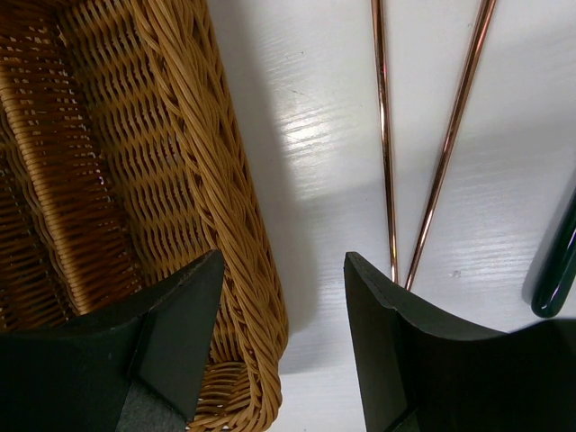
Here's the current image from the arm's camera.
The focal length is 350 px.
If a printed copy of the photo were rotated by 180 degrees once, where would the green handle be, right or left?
left
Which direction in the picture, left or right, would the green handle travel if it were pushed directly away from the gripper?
right
